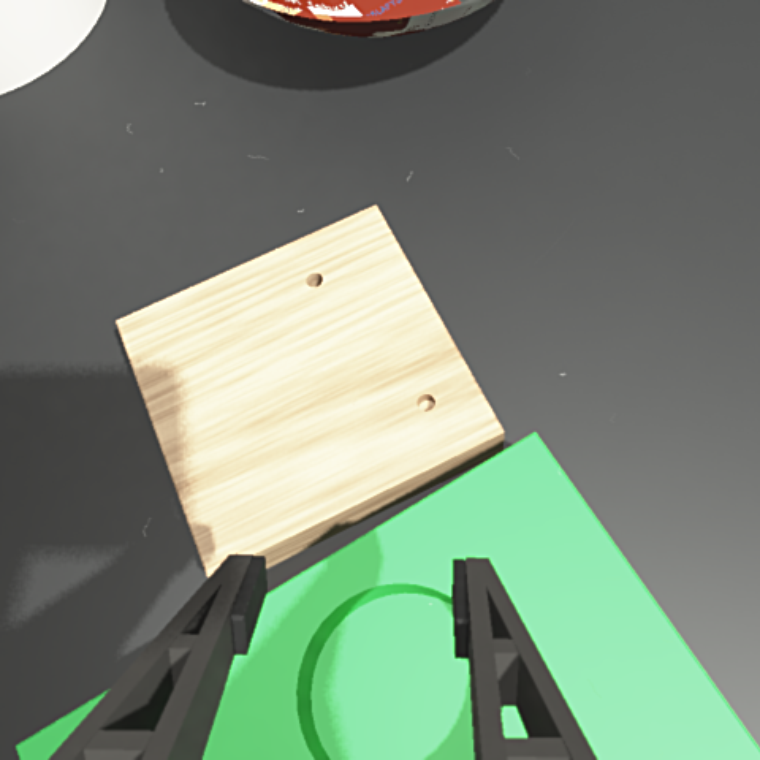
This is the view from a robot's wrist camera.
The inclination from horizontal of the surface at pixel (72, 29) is 90 degrees.
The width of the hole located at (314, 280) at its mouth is 4 millimeters.
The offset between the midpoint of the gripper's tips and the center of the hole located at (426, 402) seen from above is 47 millimeters.
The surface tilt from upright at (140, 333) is 90 degrees.
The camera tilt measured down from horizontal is 66 degrees.
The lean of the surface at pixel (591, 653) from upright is 90 degrees.
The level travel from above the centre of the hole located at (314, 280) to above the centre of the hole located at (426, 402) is 44 millimeters.
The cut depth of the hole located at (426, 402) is 4 millimeters.
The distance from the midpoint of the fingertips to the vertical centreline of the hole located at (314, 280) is 83 millimeters.
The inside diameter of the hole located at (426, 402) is 4 millimeters.
